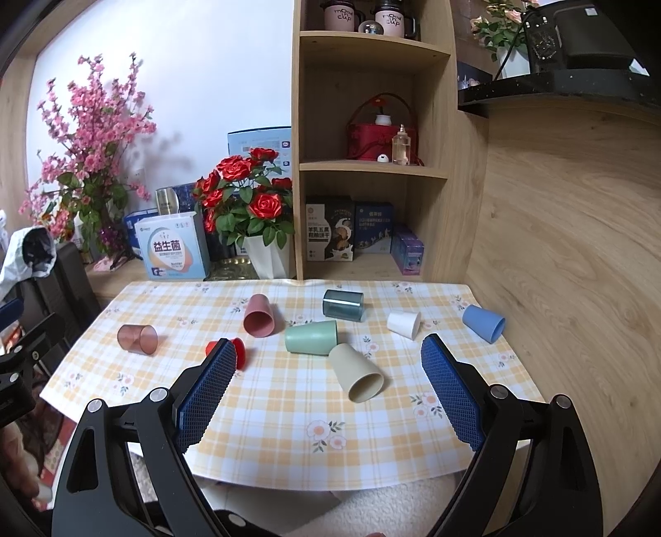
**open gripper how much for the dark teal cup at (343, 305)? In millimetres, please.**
Maybe 99 mm.

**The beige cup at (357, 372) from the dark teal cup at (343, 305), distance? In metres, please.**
Estimated: 0.222 m.

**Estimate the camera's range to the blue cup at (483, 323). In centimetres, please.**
Around 52.4 cm.

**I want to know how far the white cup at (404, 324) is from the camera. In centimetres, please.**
The white cup at (404, 324) sits about 54.0 cm away.

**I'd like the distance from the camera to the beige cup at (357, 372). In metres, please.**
The camera is 0.397 m from the beige cup at (357, 372).

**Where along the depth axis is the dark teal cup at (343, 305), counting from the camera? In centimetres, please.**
I'd estimate 60.1 cm.

